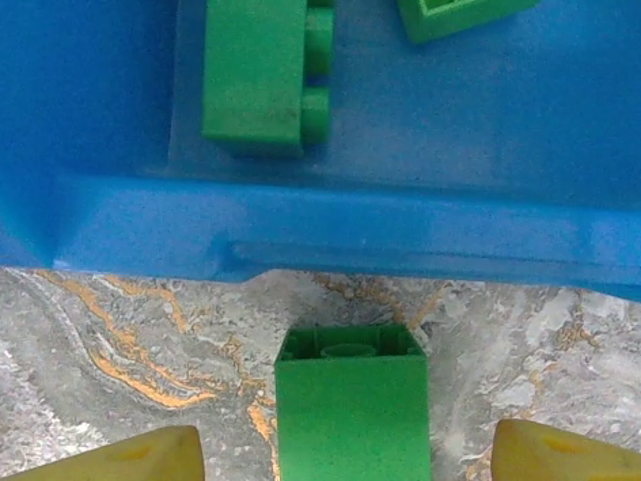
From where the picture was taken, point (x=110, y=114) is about 10.0 cm away.
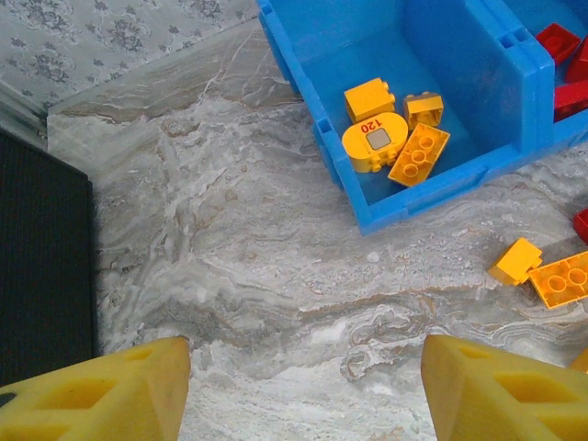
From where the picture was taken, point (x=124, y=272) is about 39.9 cm away.
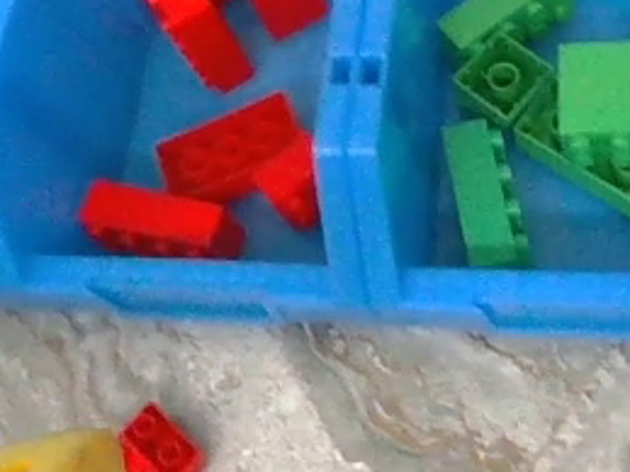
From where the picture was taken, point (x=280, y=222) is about 43.5 cm away.
